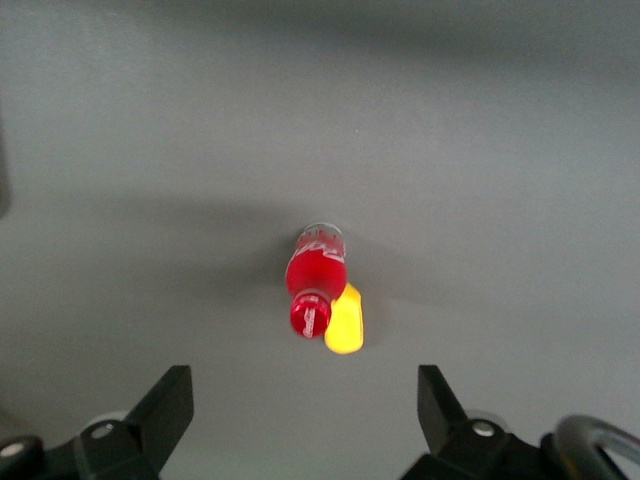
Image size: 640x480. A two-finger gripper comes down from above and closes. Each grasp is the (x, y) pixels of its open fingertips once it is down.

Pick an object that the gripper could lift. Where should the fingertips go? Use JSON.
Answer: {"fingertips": [[271, 284], [355, 305]]}

